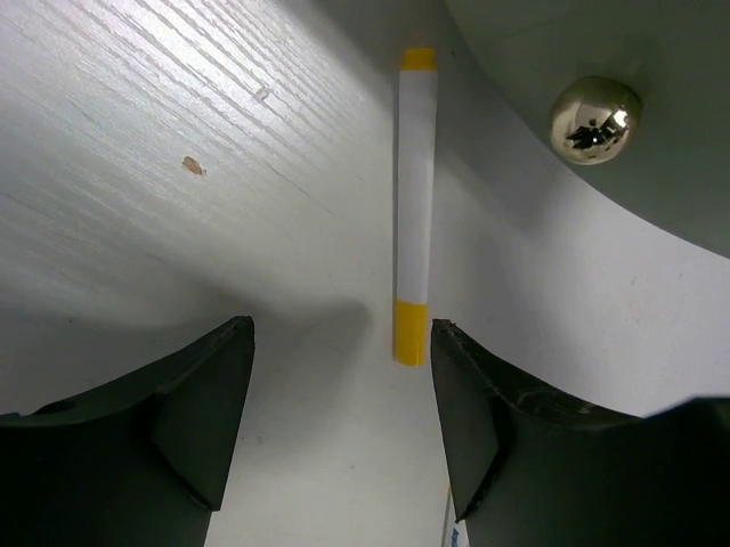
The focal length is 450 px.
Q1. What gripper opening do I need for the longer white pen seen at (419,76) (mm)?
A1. 12 mm.

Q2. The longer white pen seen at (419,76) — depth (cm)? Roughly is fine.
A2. 15 cm.

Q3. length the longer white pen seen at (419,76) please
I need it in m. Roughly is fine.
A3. 0.12 m.

